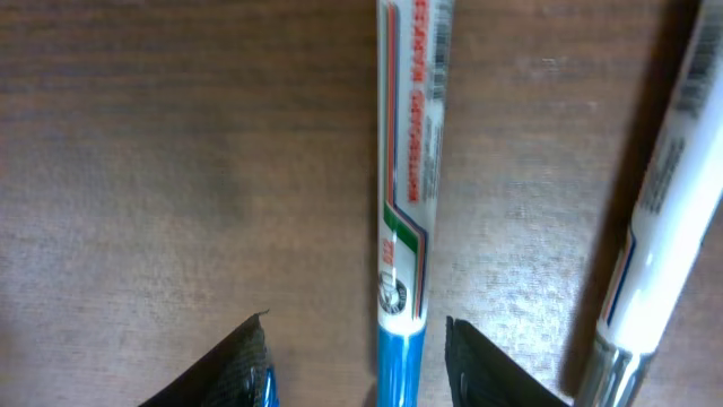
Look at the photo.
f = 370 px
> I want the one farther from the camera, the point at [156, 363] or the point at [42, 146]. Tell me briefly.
I'd go with the point at [156, 363].
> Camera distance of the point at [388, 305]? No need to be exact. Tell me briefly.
About 10 cm.
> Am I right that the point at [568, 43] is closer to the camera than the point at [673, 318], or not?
yes
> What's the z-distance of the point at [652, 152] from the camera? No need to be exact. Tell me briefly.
Roughly 9 cm.
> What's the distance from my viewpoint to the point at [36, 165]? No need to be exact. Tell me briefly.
The point at [36, 165] sits about 12 cm away.
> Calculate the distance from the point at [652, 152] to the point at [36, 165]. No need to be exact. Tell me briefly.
They're about 18 cm apart.
